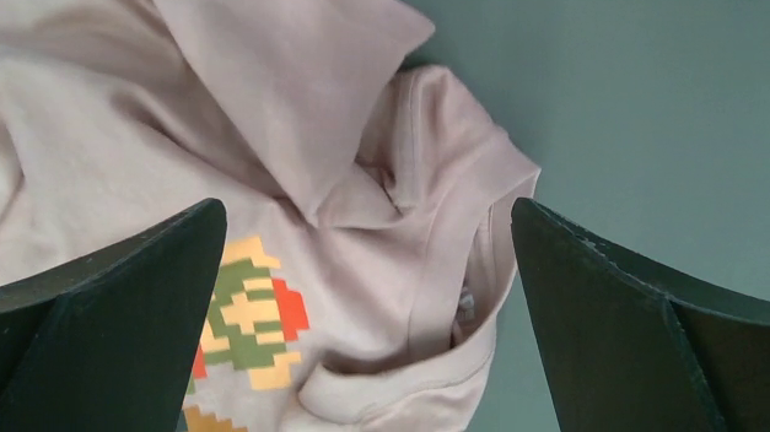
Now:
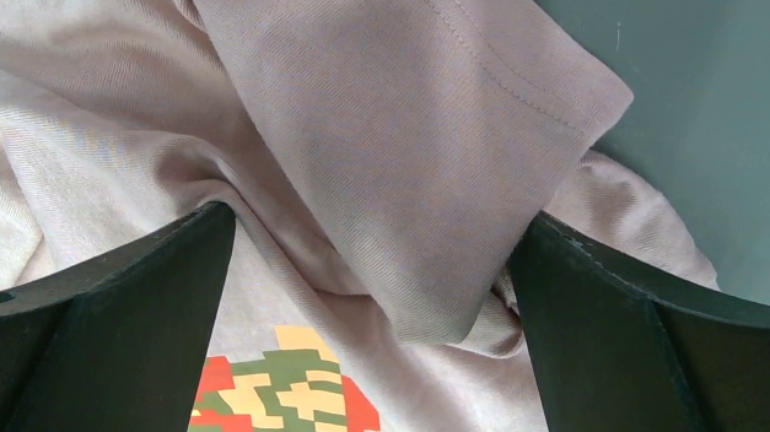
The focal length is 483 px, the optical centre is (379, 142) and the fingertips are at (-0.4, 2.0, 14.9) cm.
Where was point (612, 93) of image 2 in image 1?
[420, 25]
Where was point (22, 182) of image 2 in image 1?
[12, 126]
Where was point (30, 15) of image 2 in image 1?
[18, 11]
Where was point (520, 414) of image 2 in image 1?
[408, 274]
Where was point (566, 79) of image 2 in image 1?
[389, 19]
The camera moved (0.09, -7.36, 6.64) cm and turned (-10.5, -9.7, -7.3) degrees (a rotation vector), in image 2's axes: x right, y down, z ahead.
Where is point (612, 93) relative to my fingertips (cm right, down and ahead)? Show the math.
In image 1: (420, 25)
Lens distortion: small
With the camera's turn undone = (420, 25) rotated by (10.5, 9.7, 7.3) degrees = (532, -67)
Disparity in y = -67 - 93 = -160 px
Pixels from centre = -67 - 142 = -209 px
Depth = (focal length * move down - pixels from centre * move ahead) / disparity = (483 * (-7.36) - (-209) * 6.64) / (-160) = (-3554.88 - (-1387.76)) / (-160) = -2167.12 / (-160) = 13.5 cm
Right of the camera = (x - centre x) * depth / focal length = (612 - 379) * 13.5 / 483 = 6.5 cm
Down from the camera = (y - centre y) * depth / focal length = (93 - 142) * 13.5 / 483 = -1.4 cm
Offset = (right, down, depth) - fingertips = (6.5, -1.4, 13.5) - (-0.4, 2.0, 14.9) = (6.9, -3.4, -1.4) cm
Would closing now pinch that exact spot? no
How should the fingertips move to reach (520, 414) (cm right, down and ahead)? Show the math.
In image 1: (408, 274)
Lens distortion: small
With the camera's turn undone = (408, 274) rotated by (10.5, 9.7, 7.3) degrees = (478, 192)
Disparity in y = 192 - 414 = -222 px
Pixels from centre = 192 - 142 = 50 px
Depth = (focal length * move down - pixels from centre * move ahead) / disparity = (483 * (-7.36) - 50 * 6.64) / (-222) = (-3554.88 - 332) / (-222) = -3886.88 / (-222) = 17.5 cm
Right of the camera ≈ 5.2 cm
Down from the camera ≈ 10.0 cm
Offset = (right, down, depth) - fingertips = (5.2, 10.0, 17.5) - (-0.4, 2.0, 14.9) = (5.6, 8.0, 2.6) cm
Would closing now pinch that exact spot? no
